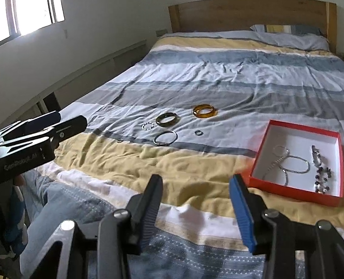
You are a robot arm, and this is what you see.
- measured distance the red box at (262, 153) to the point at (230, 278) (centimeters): 30.3
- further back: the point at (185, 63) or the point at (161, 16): point at (161, 16)
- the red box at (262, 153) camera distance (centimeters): 41.3
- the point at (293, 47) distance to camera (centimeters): 118.0
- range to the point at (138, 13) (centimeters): 197.5
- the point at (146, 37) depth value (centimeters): 220.3
